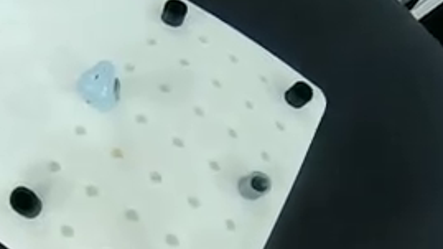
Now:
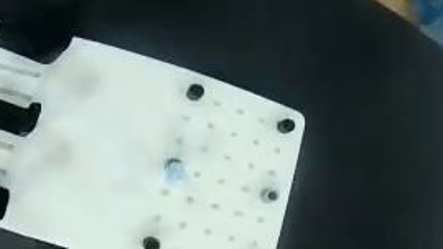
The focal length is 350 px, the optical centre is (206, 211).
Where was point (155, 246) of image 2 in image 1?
[32, 208]
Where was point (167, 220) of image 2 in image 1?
[68, 174]
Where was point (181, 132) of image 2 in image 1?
[138, 59]
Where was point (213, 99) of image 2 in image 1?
[199, 34]
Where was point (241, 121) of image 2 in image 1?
[232, 71]
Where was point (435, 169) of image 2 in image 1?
out of view
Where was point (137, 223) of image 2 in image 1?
[19, 165]
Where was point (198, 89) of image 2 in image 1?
[177, 8]
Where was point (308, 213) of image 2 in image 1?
[310, 240]
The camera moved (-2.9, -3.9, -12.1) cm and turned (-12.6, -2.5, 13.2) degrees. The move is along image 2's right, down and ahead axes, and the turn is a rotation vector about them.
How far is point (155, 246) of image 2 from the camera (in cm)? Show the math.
Match in image 1: (32, 208)
Lens distortion: too large to triangulate
Estimated depth ≈ 24.8 cm
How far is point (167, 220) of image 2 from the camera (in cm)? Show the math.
Match in image 1: (68, 174)
Lens distortion: too large to triangulate
Estimated depth ≈ 25.8 cm
